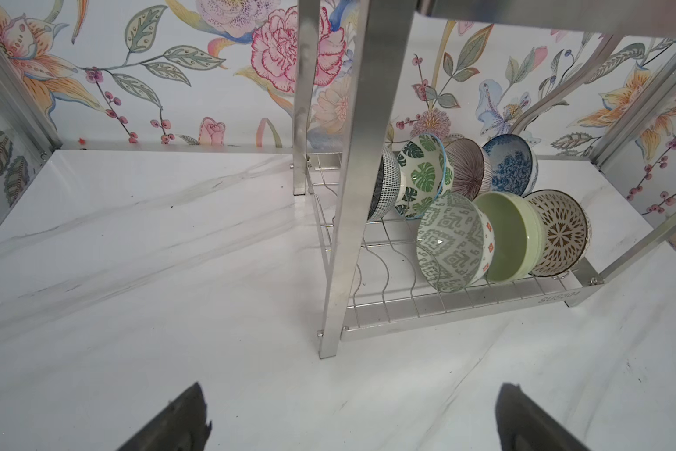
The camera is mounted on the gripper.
the green bowl at column 512, row 215 side-to-side offset from the gripper axis ... Right by 7.9 inches.
lateral correction for the dish rack at column 381, row 299 ... Right.
the dish rack at column 381, row 299 axial distance ahead of gripper ... 10.7 inches.
forward gap from fingertips along the tool axis to the green bowl at column 512, row 215 ... 10.5 inches.
